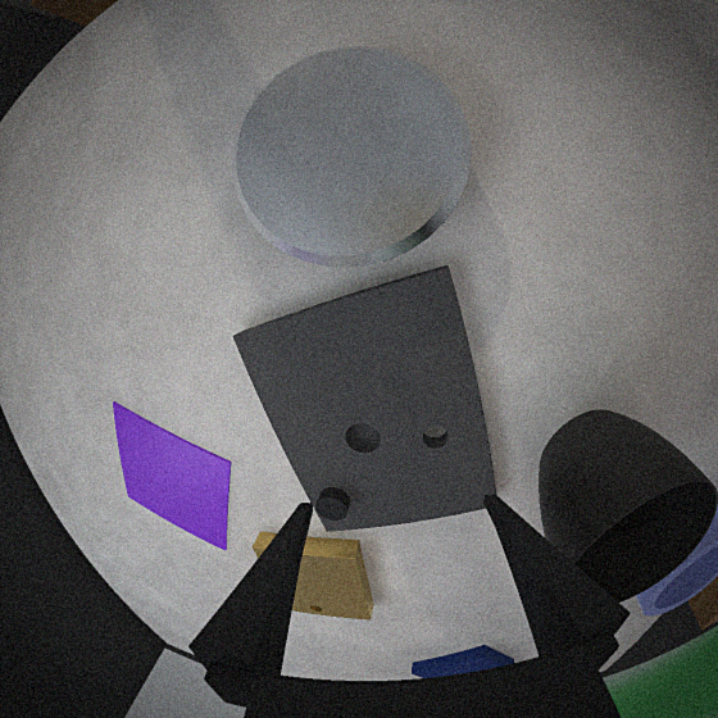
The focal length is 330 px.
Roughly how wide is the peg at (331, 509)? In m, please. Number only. 0.018
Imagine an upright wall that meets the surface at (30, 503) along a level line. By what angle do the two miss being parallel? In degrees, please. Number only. 0
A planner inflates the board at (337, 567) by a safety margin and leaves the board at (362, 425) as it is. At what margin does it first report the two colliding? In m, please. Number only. 0.017
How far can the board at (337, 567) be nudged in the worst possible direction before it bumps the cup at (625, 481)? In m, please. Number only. 0.112
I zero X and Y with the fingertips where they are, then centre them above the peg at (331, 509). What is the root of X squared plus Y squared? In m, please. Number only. 0.050
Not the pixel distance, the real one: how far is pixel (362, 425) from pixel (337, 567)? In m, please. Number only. 0.106
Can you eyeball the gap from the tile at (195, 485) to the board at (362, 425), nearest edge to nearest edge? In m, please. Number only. 0.046
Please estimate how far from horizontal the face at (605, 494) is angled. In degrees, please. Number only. 89
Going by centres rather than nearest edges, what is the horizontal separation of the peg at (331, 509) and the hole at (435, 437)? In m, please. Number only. 0.068
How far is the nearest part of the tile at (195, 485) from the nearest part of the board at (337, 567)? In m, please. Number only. 0.026
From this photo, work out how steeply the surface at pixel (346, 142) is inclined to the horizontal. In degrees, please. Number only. 0
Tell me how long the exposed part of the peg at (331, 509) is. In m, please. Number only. 0.009
